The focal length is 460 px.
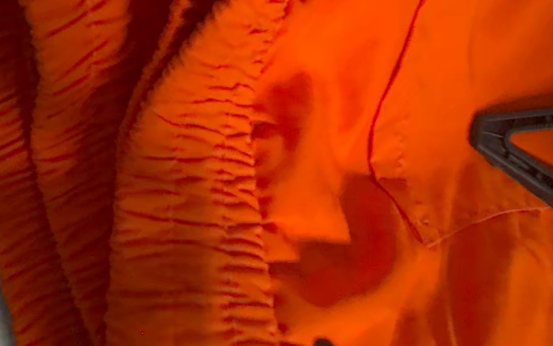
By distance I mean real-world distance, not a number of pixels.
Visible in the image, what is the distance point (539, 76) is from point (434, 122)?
0.222 feet

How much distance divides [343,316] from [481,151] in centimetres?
10.9

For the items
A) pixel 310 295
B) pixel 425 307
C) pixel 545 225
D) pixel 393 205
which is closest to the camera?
pixel 310 295

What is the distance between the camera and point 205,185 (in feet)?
0.301

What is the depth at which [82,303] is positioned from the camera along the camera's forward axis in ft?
0.309

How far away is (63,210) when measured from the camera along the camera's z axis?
0.091m

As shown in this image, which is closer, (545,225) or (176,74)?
(176,74)

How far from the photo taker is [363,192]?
0.171 m

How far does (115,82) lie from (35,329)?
5.6cm

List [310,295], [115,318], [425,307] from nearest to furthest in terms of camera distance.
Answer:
[115,318] → [310,295] → [425,307]

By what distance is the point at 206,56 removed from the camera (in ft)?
0.287

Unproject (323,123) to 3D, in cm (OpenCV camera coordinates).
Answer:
(1.3, -1.5, 14.7)

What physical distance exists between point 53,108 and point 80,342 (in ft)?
0.166

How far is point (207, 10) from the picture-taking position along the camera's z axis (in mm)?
88

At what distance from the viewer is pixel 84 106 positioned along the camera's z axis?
8.8cm

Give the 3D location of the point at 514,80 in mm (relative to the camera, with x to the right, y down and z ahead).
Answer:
(97, -39, 226)

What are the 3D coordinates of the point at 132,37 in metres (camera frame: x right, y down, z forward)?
(-0.030, -0.026, 0.089)

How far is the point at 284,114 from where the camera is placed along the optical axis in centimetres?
13.4

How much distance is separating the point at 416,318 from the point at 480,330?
0.027 m

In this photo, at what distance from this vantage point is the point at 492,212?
226 mm

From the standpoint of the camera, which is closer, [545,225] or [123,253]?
[123,253]

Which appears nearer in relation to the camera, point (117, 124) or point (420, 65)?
point (117, 124)

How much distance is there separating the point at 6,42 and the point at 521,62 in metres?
0.212
